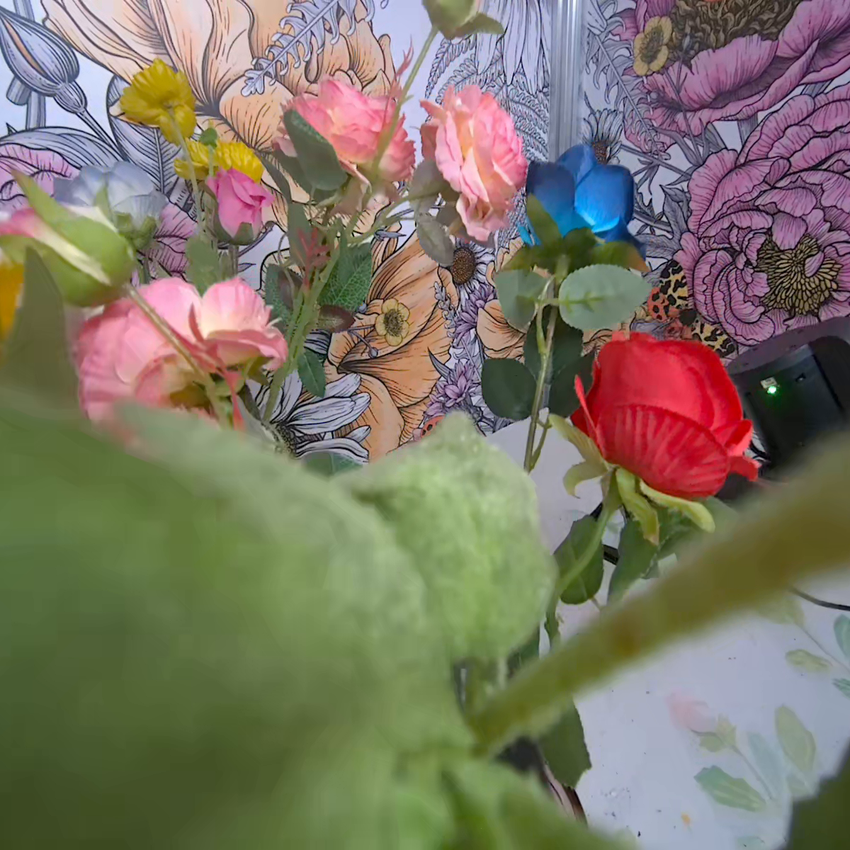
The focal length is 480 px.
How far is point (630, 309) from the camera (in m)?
0.24
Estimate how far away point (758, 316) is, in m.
0.66
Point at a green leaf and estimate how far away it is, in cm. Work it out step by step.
Location: (603, 293)
Opposite edges: (560, 302), (649, 290)
Size in the image = √((649 - 560)² + (302 - 290)²) = 90 px
Physical size ≈ 4.4 cm
Distance from the camera = focal length × physical size / size in the image = 480 × 4.4 / 90 = 23.5 cm
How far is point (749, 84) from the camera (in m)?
0.58
